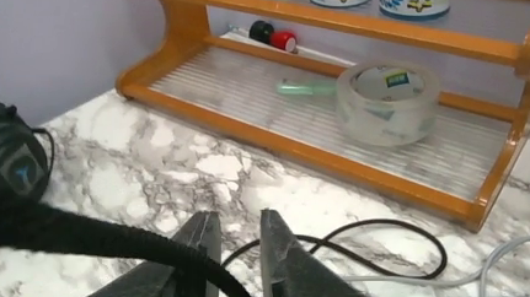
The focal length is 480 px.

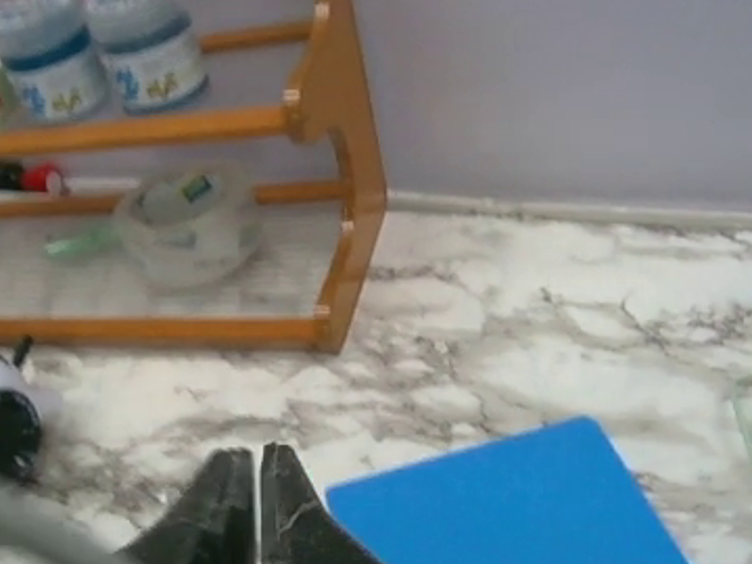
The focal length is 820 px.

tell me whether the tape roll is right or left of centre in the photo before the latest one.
right
